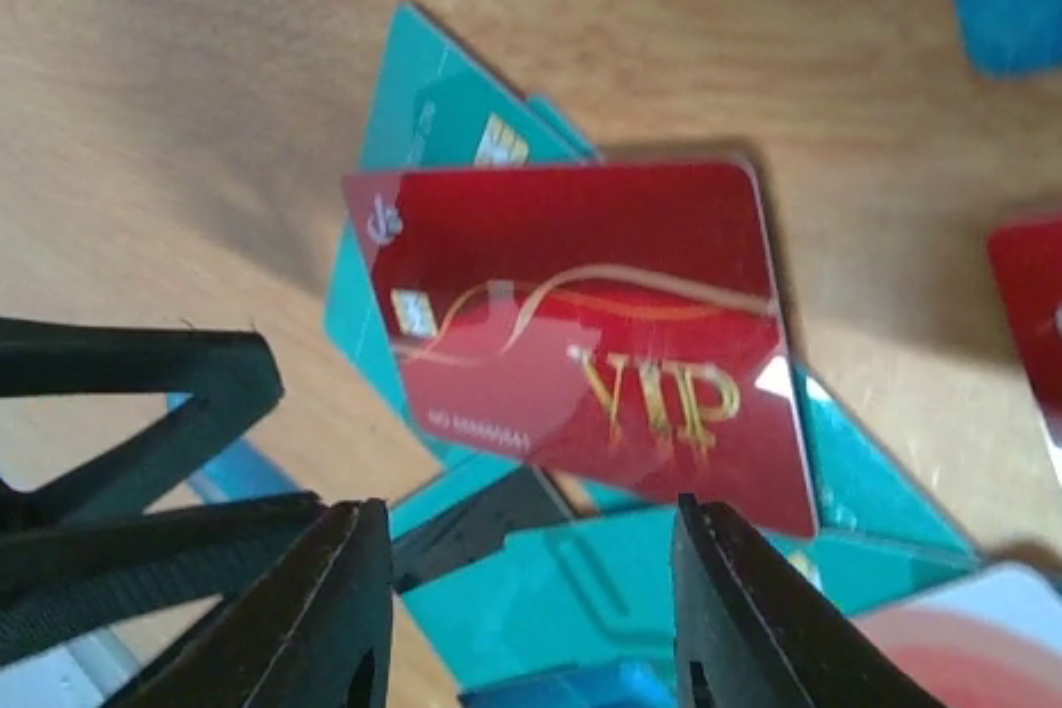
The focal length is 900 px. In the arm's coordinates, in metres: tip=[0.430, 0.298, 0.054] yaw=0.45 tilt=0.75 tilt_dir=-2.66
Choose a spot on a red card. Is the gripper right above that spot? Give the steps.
Red card: pixel (585, 325)
Going straight down, the gripper lands at: (728, 387)
Gap right in the picture ≈ -0.025 m
Gap up in the picture ≈ 0.000 m
Picture right, in the arm's axes = (cos(yaw), sin(yaw)) = (cos(0.45), sin(0.45)) = (0.900, 0.435)
Picture up, in the arm's axes = (-sin(yaw), cos(yaw)) = (-0.435, 0.900)
Move = gap right * picture right + gap up * picture up = -0.025 * (0.900, 0.435) + 0.000 * (-0.435, 0.900) = (-0.023, -0.011) m
Goal = tip + move = (0.430, 0.298) + (-0.023, -0.011) = (0.407, 0.287) m
Distance to move = sqrt((-0.023)^2 + (-0.011)^2) = 0.025 m
Lined up (within 0.02 m)? 0.025 >= 0.02, so no
